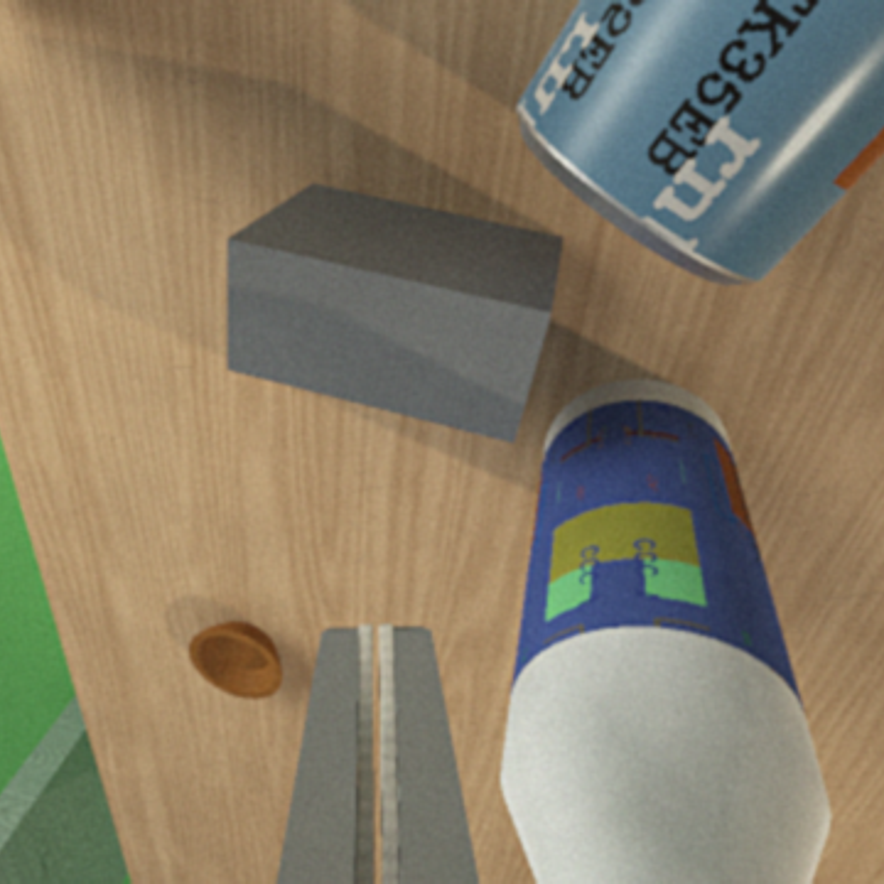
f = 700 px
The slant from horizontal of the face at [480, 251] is 90°.
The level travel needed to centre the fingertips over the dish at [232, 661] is 23.8 cm.
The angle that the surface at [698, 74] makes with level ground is 17°.
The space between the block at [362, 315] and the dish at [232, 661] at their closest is 18.1 cm.
